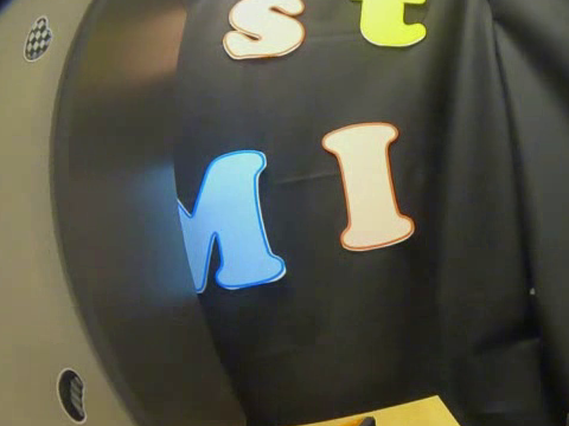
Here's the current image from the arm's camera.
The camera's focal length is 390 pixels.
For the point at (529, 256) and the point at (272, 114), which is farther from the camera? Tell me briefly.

Looks like the point at (272, 114).

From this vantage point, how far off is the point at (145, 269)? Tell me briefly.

Roughly 0.408 m.

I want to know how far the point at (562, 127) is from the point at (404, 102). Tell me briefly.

~0.363 m

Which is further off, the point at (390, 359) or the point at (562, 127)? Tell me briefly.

The point at (390, 359).

